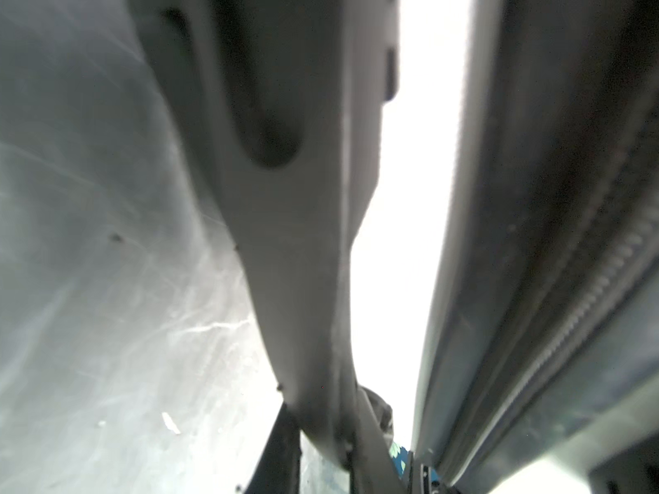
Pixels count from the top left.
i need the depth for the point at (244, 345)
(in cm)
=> 17.4 cm
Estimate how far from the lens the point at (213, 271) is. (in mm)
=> 142 mm
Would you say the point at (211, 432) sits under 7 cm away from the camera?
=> no
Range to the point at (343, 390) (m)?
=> 0.071 m
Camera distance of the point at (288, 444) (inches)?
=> 2.7 in
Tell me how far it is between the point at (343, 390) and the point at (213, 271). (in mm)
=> 98 mm
